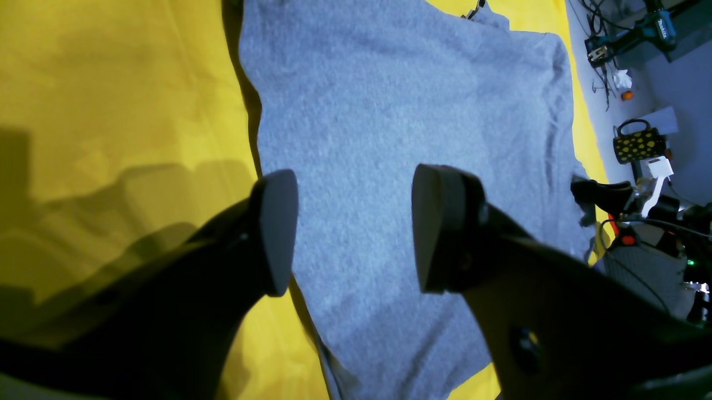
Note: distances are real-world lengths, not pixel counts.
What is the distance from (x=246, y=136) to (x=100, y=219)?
97mm

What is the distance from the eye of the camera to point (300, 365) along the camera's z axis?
224 millimetres

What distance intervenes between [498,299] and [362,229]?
0.193 m

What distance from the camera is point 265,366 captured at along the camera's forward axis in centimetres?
20.9

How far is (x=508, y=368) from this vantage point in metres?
0.072

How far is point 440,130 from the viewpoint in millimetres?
350

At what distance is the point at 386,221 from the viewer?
0.287 m

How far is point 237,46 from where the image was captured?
21.4cm

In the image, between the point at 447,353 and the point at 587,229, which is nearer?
the point at 447,353

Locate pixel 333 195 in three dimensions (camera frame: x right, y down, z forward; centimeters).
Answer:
(-2.4, -0.6, 25.2)

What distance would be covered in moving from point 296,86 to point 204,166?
9.4 centimetres

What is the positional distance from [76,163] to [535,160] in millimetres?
550

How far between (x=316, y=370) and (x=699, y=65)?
7.499ft

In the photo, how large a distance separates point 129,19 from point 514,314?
0.245m

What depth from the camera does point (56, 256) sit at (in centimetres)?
15.1

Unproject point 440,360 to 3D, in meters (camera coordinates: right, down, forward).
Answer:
(0.080, 0.161, 0.307)

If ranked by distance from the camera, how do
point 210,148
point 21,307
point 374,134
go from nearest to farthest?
point 21,307 < point 210,148 < point 374,134

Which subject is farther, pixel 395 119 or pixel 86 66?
pixel 395 119

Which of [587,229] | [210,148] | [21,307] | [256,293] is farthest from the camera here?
[587,229]

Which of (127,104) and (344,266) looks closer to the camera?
(127,104)

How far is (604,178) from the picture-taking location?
0.743 meters

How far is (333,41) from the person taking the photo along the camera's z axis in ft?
0.859

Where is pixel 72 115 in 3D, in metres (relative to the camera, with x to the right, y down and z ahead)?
(-0.154, -0.047, 0.159)
